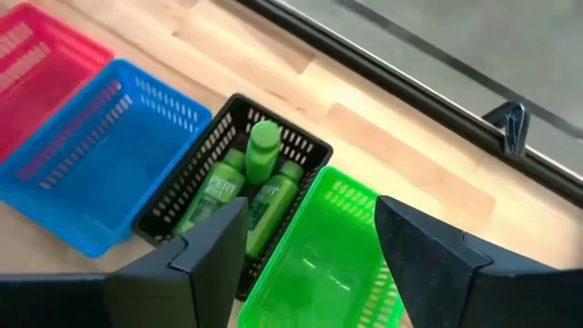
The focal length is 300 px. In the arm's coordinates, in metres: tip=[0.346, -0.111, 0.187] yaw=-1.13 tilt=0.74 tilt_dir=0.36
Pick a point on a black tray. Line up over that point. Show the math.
Black tray: at (225, 135)
Where the gripper would land: (287, 257)
Gap right in the image: about -0.066 m
Gap up in the image: about 0.118 m
Image right, in the arm's axes = (cos(yaw), sin(yaw)) = (cos(-1.13), sin(-1.13)) = (0.427, -0.904)
Image up, in the arm's axes = (-sin(yaw), cos(yaw)) = (0.904, 0.427)
Move = gap right * image right + gap up * image up = -0.066 * (0.427, -0.904) + 0.118 * (0.904, 0.427) = (0.078, 0.110) m
New position = tip + move = (0.346, -0.111) + (0.078, 0.110) = (0.424, -0.001) m
Distance to move = sqrt(0.078^2 + 0.110^2) = 0.135 m
Lined up before the move (within 0.02 m)? 0.135 >= 0.02, so no
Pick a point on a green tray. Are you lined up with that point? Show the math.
Green tray: at (324, 287)
Where the gripper would land: (287, 257)
Gap right in the image: about 0.037 m
Gap up in the image: about -0.027 m
Image right, in the arm's axes = (cos(yaw), sin(yaw)) = (cos(-1.13), sin(-1.13)) = (0.427, -0.904)
Image up, in the arm's axes = (-sin(yaw), cos(yaw)) = (0.904, 0.427)
Move = gap right * image right + gap up * image up = 0.037 * (0.427, -0.904) + (-0.027) * (0.904, 0.427) = (-0.009, -0.045) m
New position = tip + move = (0.346, -0.111) + (-0.009, -0.045) = (0.337, -0.156) m
Distance to move = sqrt((-0.009)^2 + (-0.045)^2) = 0.046 m
Lined up (within 0.02 m)? 0.046 >= 0.02, so no
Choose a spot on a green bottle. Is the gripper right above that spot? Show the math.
Green bottle: at (276, 195)
Where the gripper would land: (287, 257)
Gap right in the image: about -0.012 m
Gap up in the image: about 0.053 m
Image right, in the arm's axes = (cos(yaw), sin(yaw)) = (cos(-1.13), sin(-1.13)) = (0.427, -0.904)
Image up, in the arm's axes = (-sin(yaw), cos(yaw)) = (0.904, 0.427)
Move = gap right * image right + gap up * image up = -0.012 * (0.427, -0.904) + 0.053 * (0.904, 0.427) = (0.043, 0.033) m
New position = tip + move = (0.346, -0.111) + (0.043, 0.033) = (0.389, -0.078) m
Distance to move = sqrt(0.043^2 + 0.033^2) = 0.054 m
Lined up (within 0.02 m)? 0.054 >= 0.02, so no
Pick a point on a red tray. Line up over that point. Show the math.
Red tray: at (51, 58)
Where the gripper would land: (287, 257)
Gap right in the image: about -0.270 m
Gap up in the image: about 0.211 m
Image right, in the arm's axes = (cos(yaw), sin(yaw)) = (cos(-1.13), sin(-1.13)) = (0.427, -0.904)
Image up, in the arm's axes = (-sin(yaw), cos(yaw)) = (0.904, 0.427)
Move = gap right * image right + gap up * image up = -0.270 * (0.427, -0.904) + 0.211 * (0.904, 0.427) = (0.075, 0.334) m
New position = tip + move = (0.346, -0.111) + (0.075, 0.334) = (0.421, 0.223) m
Distance to move = sqrt(0.075^2 + 0.334^2) = 0.342 m
Lined up before the move (within 0.02 m)? 0.342 >= 0.02, so no
